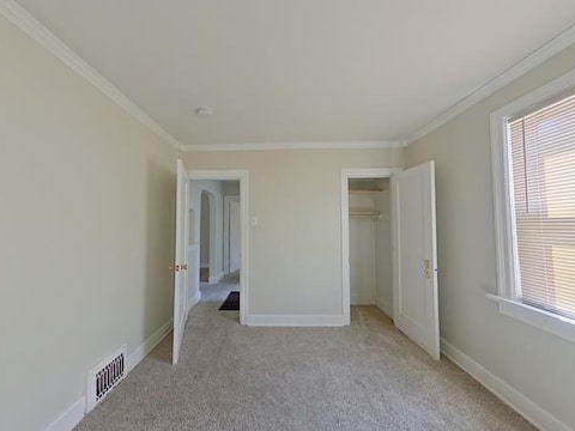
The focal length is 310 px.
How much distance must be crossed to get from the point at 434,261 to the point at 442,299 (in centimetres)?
46

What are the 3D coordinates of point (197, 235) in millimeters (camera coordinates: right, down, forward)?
(-1602, 344, 5394)

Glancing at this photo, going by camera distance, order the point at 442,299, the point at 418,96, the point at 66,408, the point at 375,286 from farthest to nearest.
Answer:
the point at 375,286
the point at 442,299
the point at 418,96
the point at 66,408

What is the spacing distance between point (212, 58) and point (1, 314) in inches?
71.6

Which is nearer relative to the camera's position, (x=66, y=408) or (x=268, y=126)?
(x=66, y=408)

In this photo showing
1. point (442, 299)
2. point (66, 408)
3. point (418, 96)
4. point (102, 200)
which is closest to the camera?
point (66, 408)

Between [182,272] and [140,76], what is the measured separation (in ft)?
6.39

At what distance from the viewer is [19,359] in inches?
60.5

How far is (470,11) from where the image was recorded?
5.35 ft

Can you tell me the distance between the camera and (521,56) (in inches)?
82.1

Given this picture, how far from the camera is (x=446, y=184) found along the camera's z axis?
10.2ft

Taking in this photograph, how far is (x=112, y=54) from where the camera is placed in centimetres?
191

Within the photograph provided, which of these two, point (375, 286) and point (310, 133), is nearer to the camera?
point (310, 133)

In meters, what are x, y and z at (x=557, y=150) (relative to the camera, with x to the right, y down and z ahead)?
(1.63, -0.40, 1.97)

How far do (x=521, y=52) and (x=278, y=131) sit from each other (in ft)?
7.13

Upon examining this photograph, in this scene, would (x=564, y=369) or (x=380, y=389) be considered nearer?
(x=564, y=369)

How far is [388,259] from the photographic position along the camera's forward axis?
448 cm

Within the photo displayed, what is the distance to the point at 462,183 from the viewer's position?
2847mm

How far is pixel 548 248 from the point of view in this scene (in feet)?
6.70

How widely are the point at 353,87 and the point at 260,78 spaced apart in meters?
0.75

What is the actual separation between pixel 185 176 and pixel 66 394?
2.19 metres

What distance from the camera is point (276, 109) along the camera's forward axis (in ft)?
9.44

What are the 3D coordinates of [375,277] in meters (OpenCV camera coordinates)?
(1.38, 0.98, 5.00)
